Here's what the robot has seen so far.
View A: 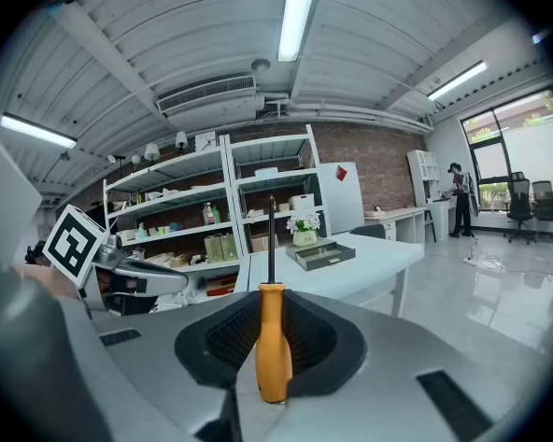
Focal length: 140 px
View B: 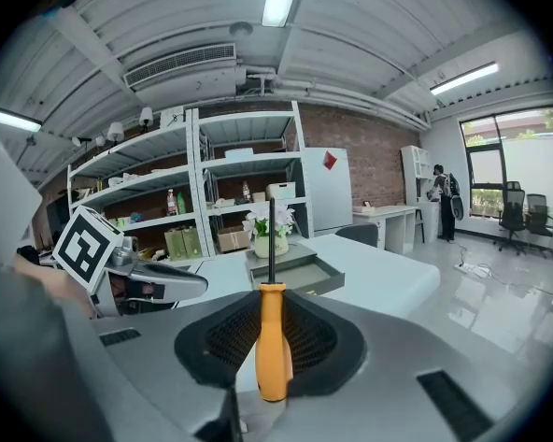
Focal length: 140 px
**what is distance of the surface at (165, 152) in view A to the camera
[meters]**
1.9

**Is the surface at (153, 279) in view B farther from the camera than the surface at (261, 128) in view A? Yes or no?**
no

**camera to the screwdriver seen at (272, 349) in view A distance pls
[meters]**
0.1

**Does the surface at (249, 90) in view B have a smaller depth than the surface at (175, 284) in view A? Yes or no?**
no

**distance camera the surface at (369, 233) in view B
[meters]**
0.9

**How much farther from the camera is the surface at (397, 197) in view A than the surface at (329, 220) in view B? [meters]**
0.9

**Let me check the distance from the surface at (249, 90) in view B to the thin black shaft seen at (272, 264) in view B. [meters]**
2.3

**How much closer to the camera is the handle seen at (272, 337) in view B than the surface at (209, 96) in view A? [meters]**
1.2

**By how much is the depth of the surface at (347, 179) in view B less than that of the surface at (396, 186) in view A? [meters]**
1.0

